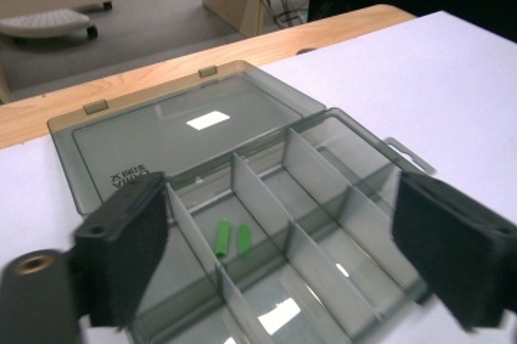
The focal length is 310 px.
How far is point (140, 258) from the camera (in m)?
0.073
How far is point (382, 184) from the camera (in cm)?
22.9
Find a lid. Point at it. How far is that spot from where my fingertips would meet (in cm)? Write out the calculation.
Where the fingertips would meet: at (273, 192), depth ≈ 11.4 cm
Lid: at (170, 125), depth ≈ 27.6 cm
Ahead = object depth - fingertip depth = 27.6 - 11.4 = 16.2 cm
Right of the fingertips ≈ -7.8 cm
Down from the fingertips ≈ -4.9 cm
Straight-line distance = √(ahead² + right² + down²) = √(16.2² + (-7.8)² + (-4.9)²) = 18.6 cm
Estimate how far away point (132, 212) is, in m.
0.070
